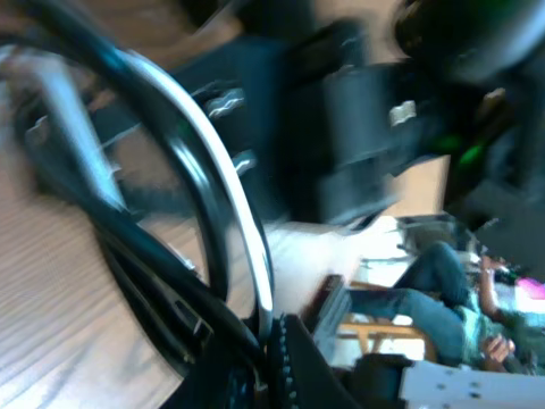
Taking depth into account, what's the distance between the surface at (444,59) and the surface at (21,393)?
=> approximately 312 mm
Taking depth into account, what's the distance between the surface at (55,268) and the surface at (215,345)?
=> approximately 237 mm
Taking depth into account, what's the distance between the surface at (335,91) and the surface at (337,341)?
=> approximately 539 mm
